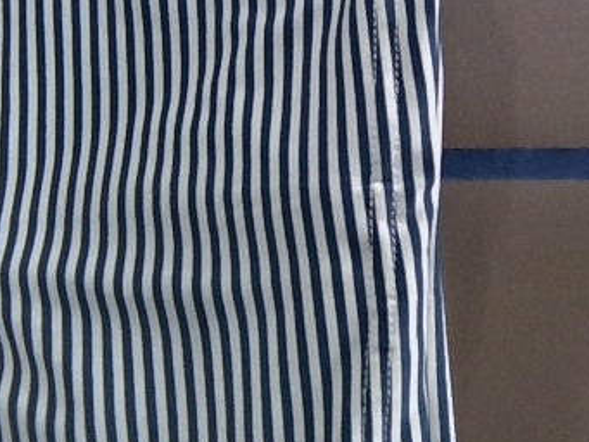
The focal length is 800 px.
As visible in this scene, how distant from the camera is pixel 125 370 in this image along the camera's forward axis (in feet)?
0.845

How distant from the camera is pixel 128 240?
0.259 m

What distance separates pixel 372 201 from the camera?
236 mm

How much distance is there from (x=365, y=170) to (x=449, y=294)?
47 mm

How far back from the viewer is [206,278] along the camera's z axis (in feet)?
0.821

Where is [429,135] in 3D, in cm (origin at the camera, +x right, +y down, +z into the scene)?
(4.0, -2.6, 23.5)

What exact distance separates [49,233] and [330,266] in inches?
3.66

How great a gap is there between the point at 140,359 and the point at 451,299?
0.321 ft

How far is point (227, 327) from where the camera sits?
25.0 cm

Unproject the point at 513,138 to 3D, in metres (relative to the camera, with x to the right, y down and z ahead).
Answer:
(0.068, -0.025, 0.241)

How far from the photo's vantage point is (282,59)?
24.9cm

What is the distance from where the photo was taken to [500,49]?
0.799ft

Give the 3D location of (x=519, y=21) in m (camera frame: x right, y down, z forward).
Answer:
(0.070, -0.063, 0.243)

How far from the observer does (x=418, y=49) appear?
0.233 metres

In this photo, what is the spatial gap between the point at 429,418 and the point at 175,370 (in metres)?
0.079

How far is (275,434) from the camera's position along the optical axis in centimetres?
24.6

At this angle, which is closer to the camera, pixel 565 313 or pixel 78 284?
pixel 565 313

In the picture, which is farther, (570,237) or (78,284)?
(78,284)

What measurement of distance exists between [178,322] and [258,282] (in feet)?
0.092

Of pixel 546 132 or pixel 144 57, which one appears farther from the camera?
pixel 144 57

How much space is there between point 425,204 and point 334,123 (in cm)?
3.7
